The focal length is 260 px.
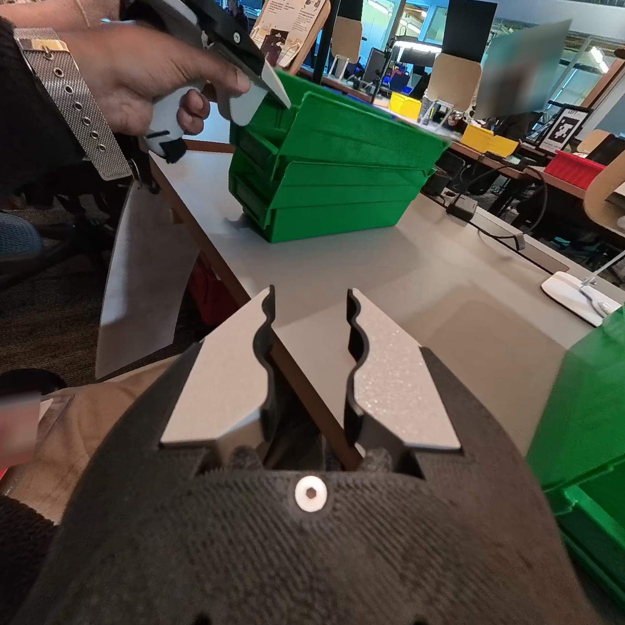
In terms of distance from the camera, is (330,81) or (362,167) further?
(330,81)

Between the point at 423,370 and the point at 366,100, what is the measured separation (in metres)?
2.59

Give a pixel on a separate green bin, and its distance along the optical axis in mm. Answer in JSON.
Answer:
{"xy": [588, 423], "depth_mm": 179}

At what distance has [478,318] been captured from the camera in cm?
34.1

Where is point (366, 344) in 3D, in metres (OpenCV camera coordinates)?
(0.019, 0.011, 0.094)

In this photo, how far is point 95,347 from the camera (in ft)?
3.00

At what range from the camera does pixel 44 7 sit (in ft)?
0.60

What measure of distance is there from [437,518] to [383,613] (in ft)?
0.05

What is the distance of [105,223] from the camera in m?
1.08

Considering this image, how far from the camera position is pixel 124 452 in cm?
6.0

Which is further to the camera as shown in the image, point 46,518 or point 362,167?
point 362,167

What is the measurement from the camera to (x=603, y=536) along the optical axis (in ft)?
0.46

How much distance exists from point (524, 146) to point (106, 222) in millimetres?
2989

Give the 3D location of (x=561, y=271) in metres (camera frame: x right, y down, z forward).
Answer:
(0.507, -0.084, 0.534)

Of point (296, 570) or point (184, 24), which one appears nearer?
point (296, 570)

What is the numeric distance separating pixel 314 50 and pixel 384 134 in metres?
3.85

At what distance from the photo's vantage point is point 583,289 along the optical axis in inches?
19.01

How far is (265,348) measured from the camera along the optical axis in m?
0.11
